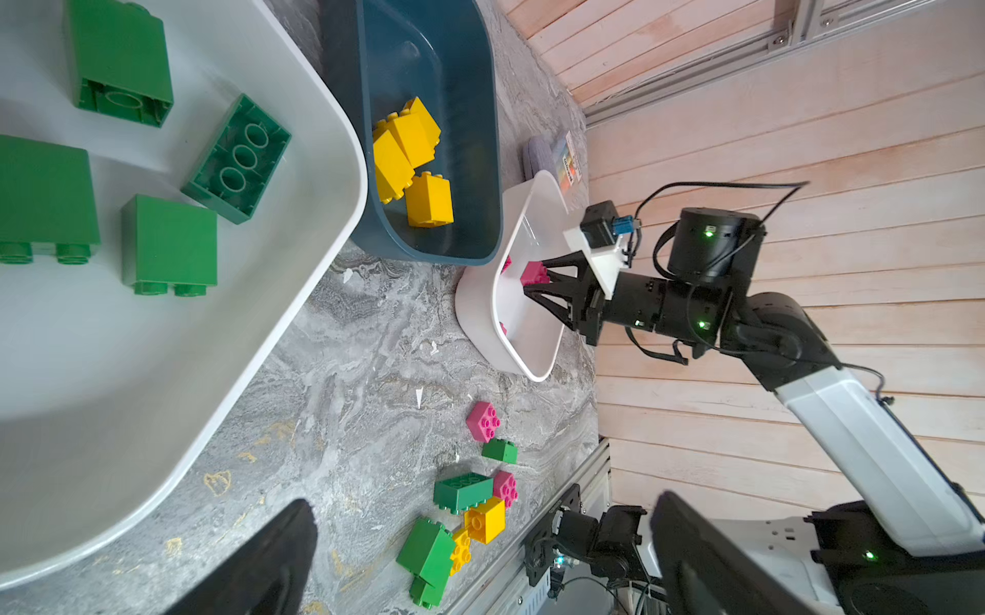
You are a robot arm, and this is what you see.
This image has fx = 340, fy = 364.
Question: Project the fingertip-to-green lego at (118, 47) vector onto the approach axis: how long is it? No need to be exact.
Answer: ~13 cm

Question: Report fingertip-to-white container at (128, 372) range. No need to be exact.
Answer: ~20 cm

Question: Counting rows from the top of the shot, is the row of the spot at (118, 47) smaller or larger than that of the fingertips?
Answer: smaller

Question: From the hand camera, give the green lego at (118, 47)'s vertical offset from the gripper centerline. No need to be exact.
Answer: up 12 cm

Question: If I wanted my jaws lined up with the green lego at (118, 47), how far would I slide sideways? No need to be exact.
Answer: left 16 cm

